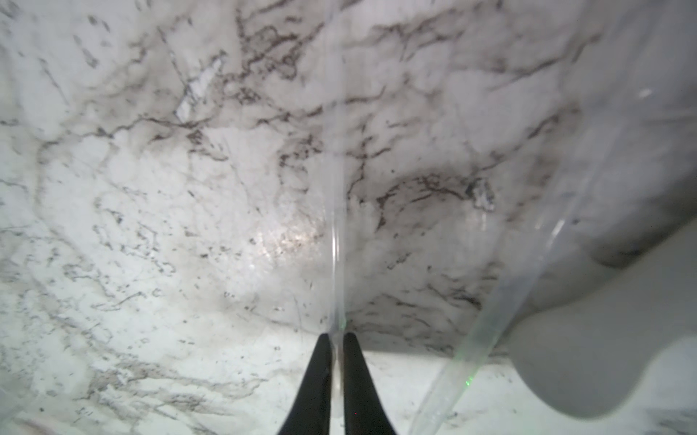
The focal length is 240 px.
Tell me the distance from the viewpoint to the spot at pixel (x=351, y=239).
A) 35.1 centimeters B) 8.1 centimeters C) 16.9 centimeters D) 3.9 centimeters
B
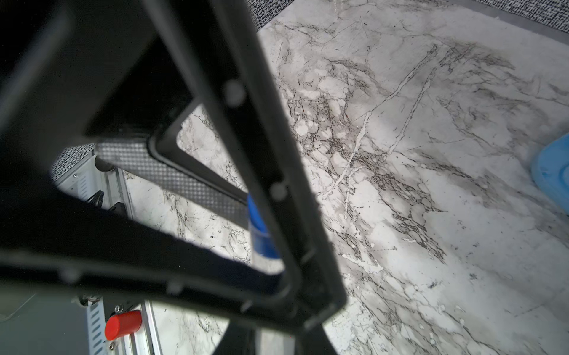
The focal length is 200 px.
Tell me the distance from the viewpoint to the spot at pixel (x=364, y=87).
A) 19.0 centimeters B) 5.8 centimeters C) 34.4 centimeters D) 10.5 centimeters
C
